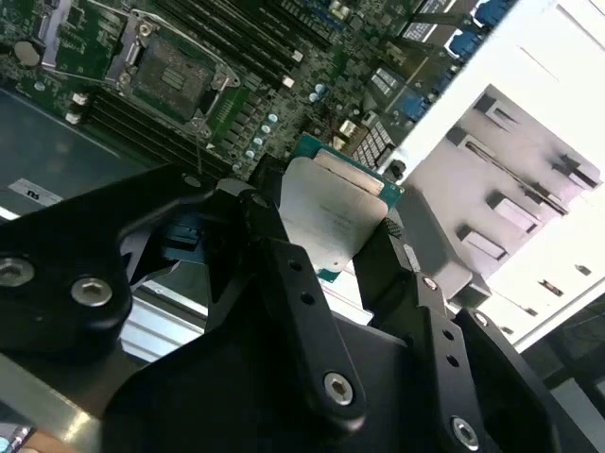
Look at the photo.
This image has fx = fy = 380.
From where this photo was taken, how far away is the spot at (397, 367)? (in cm)
8.5 centimetres

how about the spot at (155, 222), is it farther than 20 centimetres from the camera
Yes or no?
No

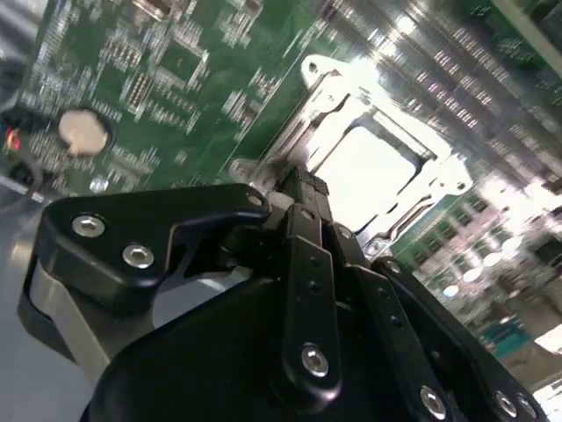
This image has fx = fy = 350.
From where this photo was taken, how far away is the spot at (66, 47)? (in cm)
13.9 centimetres

how about the spot at (202, 70), is it farther than 9 centimetres from the camera
Yes or no?
Yes

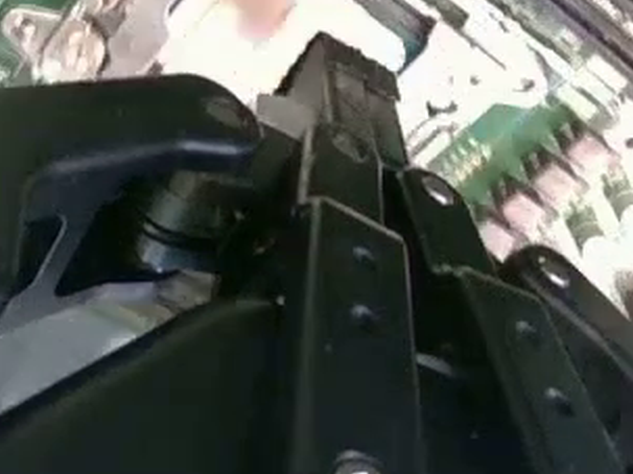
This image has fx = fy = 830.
From where this photo was taken, how far away is the spot at (163, 422)? (in cm)
7.3 centimetres

how about the spot at (410, 101), is it farther than 30 centimetres from the camera
Yes or no?
No

